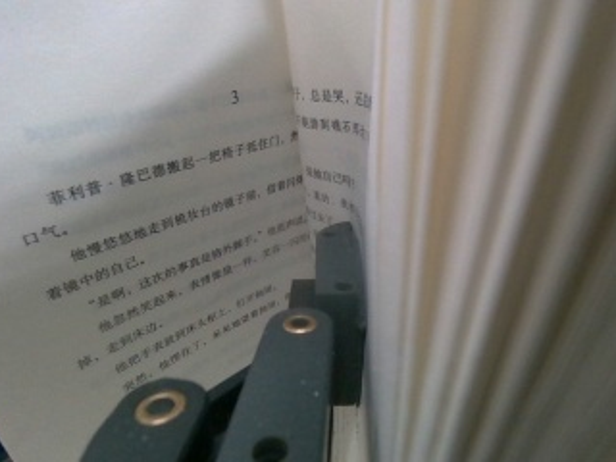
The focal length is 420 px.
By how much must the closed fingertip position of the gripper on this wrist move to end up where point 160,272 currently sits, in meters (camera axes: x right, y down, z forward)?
(-0.059, 0.005, 0.017)

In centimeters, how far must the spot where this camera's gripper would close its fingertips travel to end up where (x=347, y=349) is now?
3.8

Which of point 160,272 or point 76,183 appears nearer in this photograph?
point 76,183

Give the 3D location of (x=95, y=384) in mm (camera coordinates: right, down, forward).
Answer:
(-62, 45, 123)

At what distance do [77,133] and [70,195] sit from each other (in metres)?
0.014

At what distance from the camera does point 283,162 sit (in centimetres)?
16.4

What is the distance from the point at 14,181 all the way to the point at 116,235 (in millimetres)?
26

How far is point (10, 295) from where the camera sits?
0.317 feet

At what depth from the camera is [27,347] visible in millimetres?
103

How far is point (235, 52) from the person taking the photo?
0.433ft

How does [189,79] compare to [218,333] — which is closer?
[189,79]

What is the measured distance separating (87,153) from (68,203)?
12 mm

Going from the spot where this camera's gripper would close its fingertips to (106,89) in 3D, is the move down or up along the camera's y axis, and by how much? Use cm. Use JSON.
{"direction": "up", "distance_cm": 4.1}

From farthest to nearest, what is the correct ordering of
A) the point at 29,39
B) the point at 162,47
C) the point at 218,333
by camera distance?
the point at 218,333 → the point at 162,47 → the point at 29,39

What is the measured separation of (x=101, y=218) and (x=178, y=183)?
2.6 cm

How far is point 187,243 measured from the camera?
13.5 centimetres

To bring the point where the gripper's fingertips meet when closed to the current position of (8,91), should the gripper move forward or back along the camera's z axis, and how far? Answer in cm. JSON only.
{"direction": "back", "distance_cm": 2.5}

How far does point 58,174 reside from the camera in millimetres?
95

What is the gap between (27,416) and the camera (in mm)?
107

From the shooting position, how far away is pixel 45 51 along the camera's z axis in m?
0.090

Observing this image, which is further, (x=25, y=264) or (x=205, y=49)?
(x=205, y=49)

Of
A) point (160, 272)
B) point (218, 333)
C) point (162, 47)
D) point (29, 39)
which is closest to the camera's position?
point (29, 39)

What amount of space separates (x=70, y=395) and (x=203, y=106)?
90 millimetres

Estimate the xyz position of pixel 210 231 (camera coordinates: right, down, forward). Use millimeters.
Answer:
(-33, 0, 143)

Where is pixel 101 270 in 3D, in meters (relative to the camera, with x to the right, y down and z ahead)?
(-0.054, 0.010, 0.111)

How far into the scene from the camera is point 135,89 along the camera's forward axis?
0.106 metres

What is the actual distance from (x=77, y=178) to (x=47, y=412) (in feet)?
0.209
